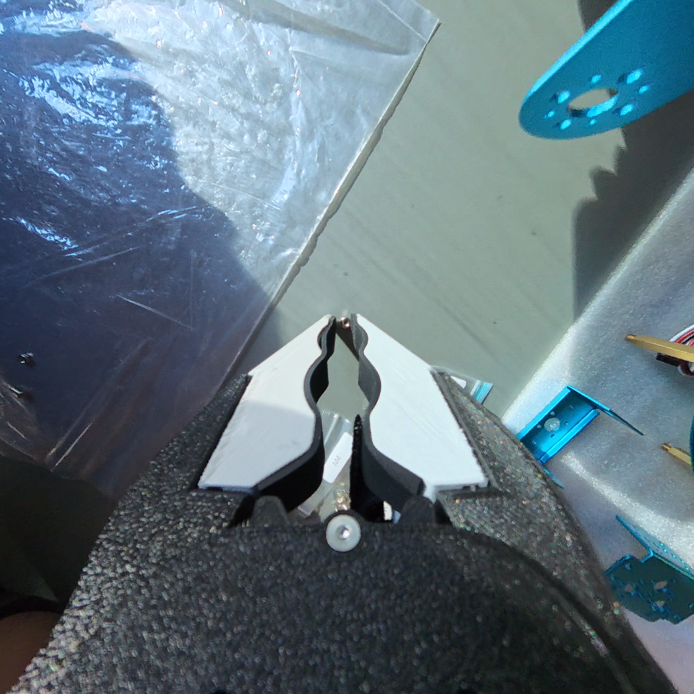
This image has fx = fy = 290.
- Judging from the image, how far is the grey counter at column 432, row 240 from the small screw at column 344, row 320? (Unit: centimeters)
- About 5.9 cm
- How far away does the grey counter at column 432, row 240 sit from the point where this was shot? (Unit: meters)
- About 0.143 m
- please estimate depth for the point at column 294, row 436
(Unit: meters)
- About 0.074 m
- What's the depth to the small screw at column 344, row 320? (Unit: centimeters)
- About 15.5 cm
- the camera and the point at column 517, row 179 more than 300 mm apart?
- Nope
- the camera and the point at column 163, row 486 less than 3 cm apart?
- Nope
